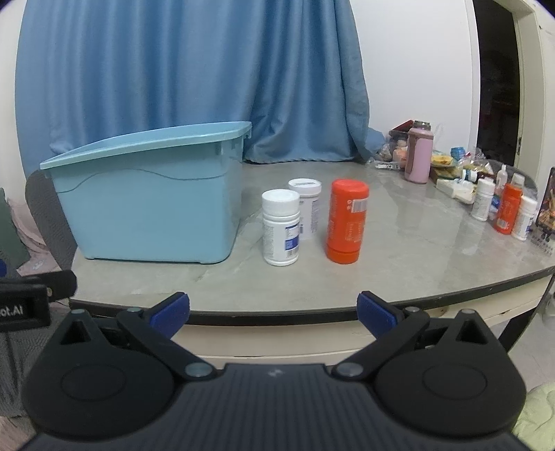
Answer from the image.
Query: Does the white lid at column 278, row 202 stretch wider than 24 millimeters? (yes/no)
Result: yes
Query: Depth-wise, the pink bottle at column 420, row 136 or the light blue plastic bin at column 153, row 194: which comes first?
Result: light blue plastic bin
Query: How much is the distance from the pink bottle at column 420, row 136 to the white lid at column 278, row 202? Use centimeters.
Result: 58.2
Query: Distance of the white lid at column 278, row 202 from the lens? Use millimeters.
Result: 300
